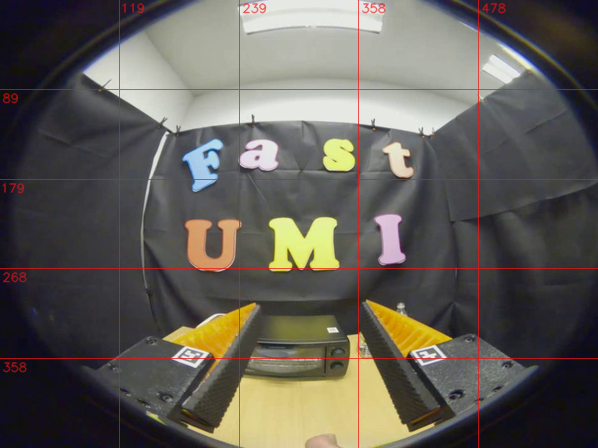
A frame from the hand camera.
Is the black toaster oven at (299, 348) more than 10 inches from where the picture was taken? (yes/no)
Yes.

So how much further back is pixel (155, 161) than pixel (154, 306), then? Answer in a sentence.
Relative to the camera, pixel (155, 161) is deeper than pixel (154, 306) by 11.8 inches.

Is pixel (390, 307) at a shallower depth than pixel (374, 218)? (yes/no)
Yes.

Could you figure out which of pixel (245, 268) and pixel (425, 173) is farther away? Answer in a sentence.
When pixel (245, 268) and pixel (425, 173) are compared by camera distance, the farther is pixel (425, 173).

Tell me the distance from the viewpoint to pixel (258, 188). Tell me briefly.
The z-distance from the camera to pixel (258, 188) is 50.0 inches.

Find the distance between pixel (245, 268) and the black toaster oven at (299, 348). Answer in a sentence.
The segment joining pixel (245, 268) and the black toaster oven at (299, 348) has a length of 26.9 inches.

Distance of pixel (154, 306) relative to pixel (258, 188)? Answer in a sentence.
The segment joining pixel (258, 188) and pixel (154, 306) has a length of 44.8 inches.

